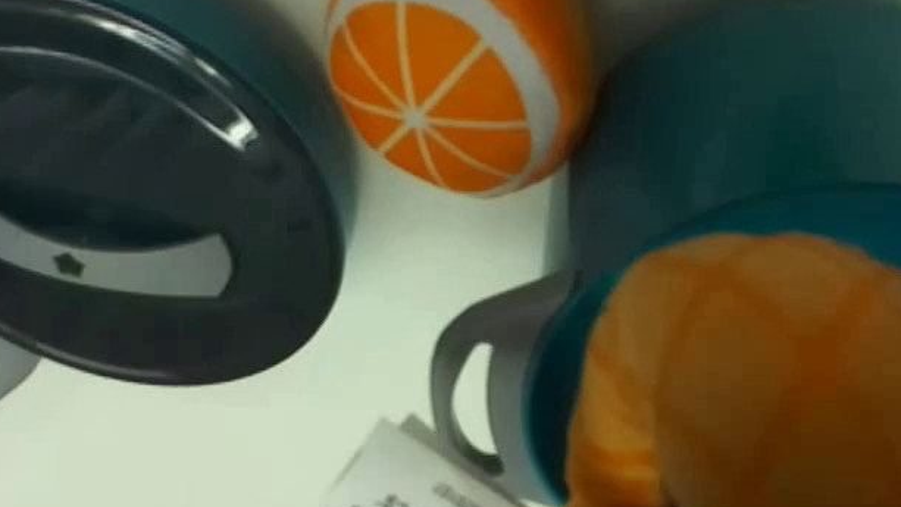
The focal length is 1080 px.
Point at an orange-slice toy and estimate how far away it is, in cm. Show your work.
Position in the image: (450, 52)
Edges: (336, 90), (584, 22)
Apparent size = sqrt((584 - 336)**2 + (90 - 22)**2) = 257 px
True size ~ 5.0 cm
Distance = focal length * true size / apparent size = 1080 * 5.0 / 257 = 21.0 cm
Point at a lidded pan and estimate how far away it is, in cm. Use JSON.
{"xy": [97, 169], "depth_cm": 23.1}
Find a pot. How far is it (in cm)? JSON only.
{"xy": [819, 110], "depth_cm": 18.8}
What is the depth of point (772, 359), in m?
0.136
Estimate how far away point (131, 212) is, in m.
0.237
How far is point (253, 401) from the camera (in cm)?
33.1
